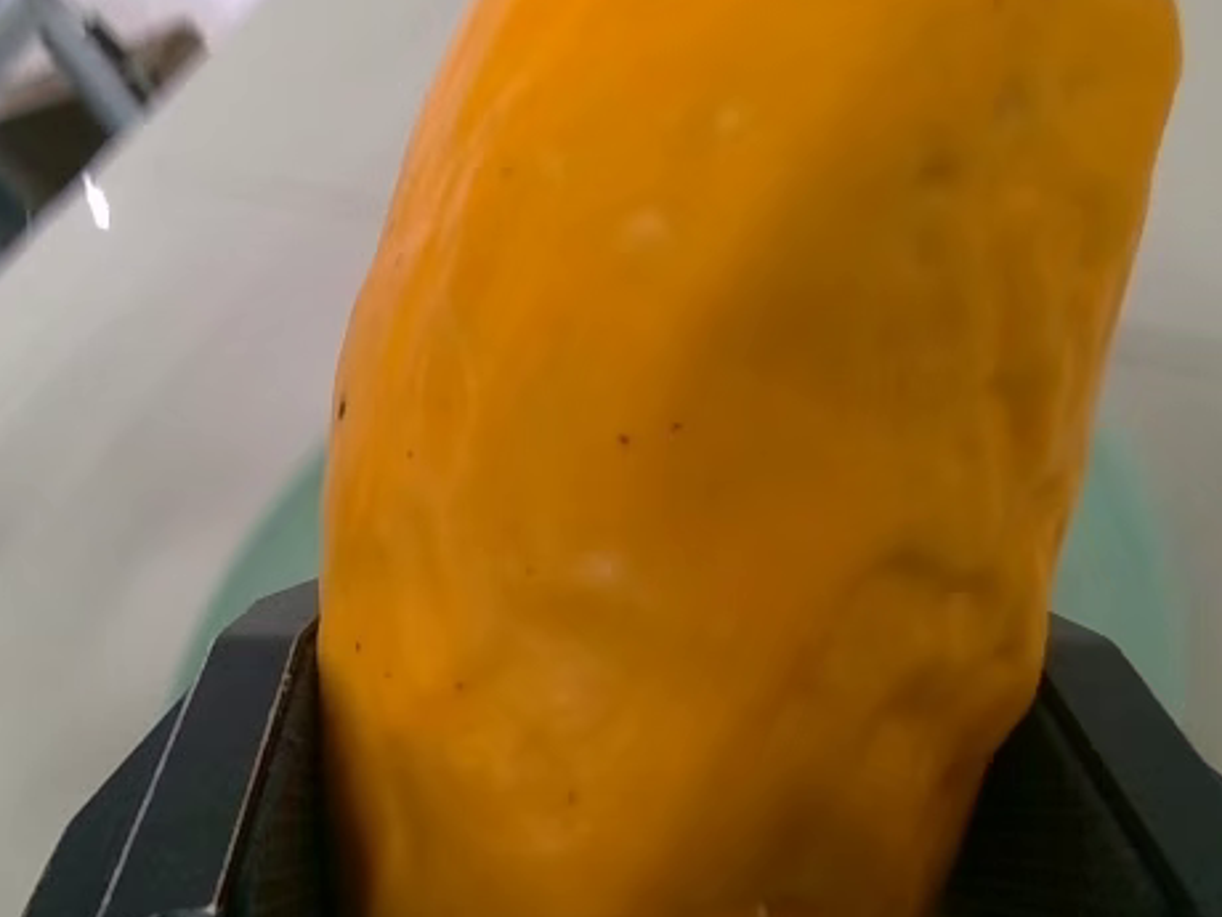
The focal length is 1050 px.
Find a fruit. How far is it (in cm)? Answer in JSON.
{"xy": [739, 522], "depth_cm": 5.7}
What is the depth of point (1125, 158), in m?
0.065
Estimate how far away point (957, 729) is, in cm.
6.4
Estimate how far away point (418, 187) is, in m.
0.071
